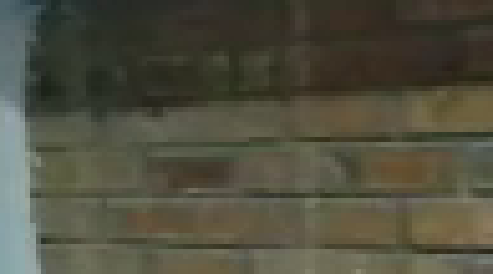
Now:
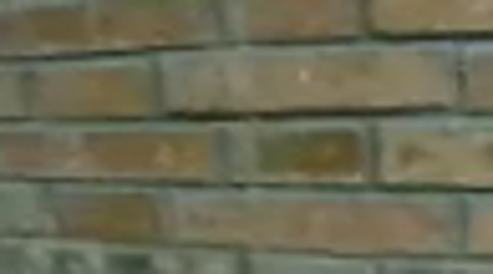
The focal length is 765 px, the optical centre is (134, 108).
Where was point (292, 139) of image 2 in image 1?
out of view
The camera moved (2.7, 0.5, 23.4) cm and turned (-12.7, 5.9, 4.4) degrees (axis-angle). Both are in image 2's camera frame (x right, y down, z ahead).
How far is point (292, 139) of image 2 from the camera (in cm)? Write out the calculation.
In image 1: out of view, so can't triangulate
Estimated depth ≈ 61.0 cm
